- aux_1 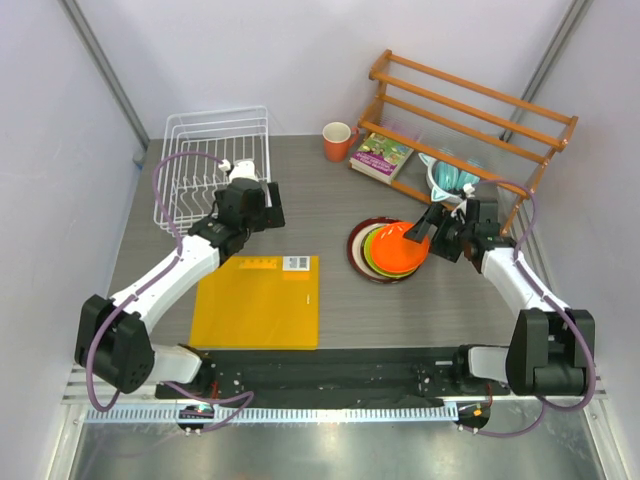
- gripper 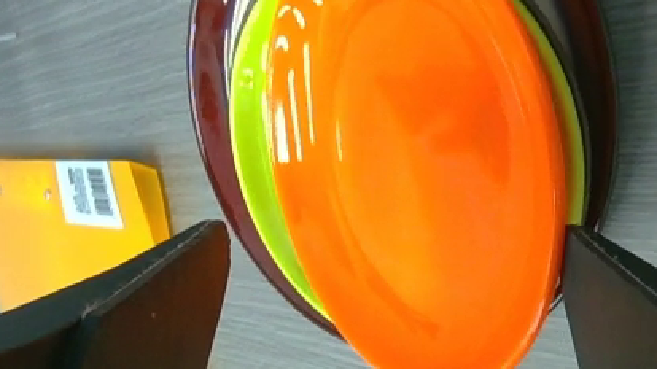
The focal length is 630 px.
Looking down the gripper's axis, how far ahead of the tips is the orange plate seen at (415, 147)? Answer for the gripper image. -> 4.7 centimeters.
